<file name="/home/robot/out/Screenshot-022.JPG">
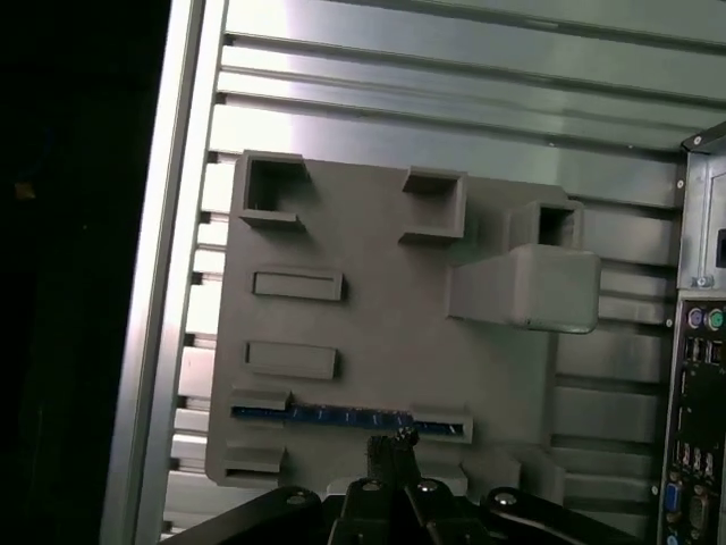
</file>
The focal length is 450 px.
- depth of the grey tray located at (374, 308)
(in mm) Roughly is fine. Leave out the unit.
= 284
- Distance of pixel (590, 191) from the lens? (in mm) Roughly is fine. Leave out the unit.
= 300
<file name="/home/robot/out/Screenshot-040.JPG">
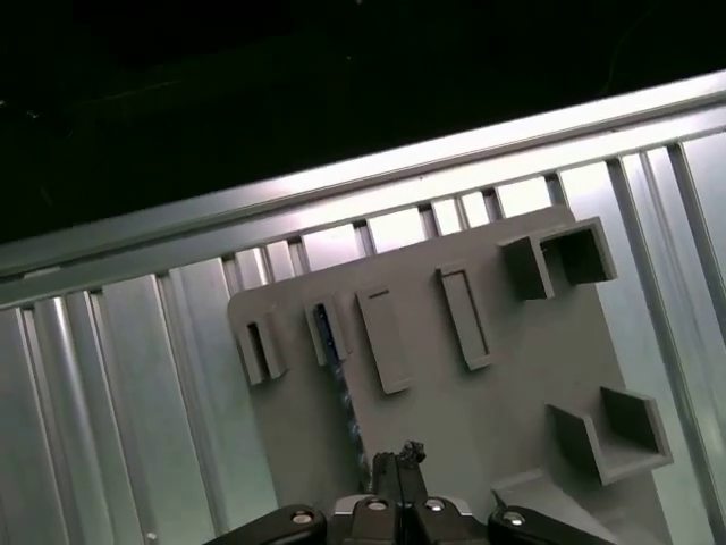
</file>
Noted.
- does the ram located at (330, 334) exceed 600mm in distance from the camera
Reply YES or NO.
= NO.
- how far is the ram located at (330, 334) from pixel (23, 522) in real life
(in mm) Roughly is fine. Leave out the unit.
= 203
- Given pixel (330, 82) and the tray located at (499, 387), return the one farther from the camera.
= pixel (330, 82)
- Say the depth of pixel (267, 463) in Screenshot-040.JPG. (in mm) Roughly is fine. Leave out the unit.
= 252
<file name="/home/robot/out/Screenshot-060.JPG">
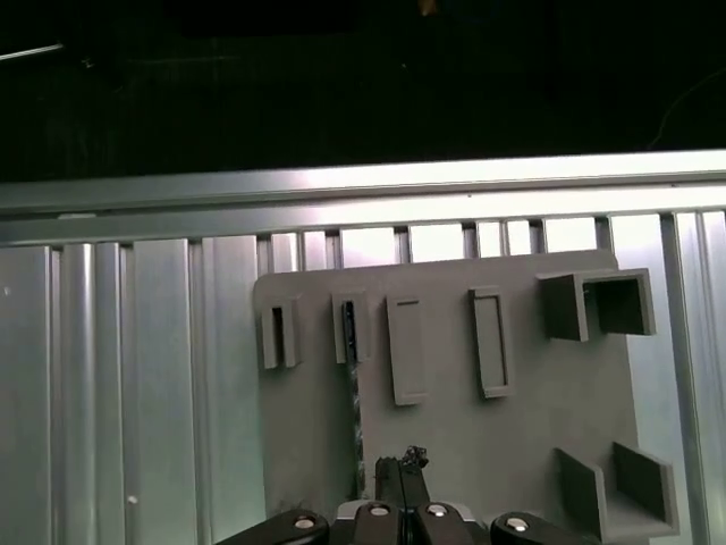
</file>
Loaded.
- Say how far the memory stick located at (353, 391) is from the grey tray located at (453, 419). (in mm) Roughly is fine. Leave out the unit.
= 58
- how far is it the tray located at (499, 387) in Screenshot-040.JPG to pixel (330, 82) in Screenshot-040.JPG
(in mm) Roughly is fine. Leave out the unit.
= 969
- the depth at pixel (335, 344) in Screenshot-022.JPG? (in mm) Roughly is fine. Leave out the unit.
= 283
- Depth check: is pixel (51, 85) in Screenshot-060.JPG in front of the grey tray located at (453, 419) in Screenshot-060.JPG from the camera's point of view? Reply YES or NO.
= NO.
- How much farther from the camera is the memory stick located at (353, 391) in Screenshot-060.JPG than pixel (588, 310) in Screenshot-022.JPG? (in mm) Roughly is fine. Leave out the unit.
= 90
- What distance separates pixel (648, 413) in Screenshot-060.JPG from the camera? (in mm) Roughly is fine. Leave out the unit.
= 257
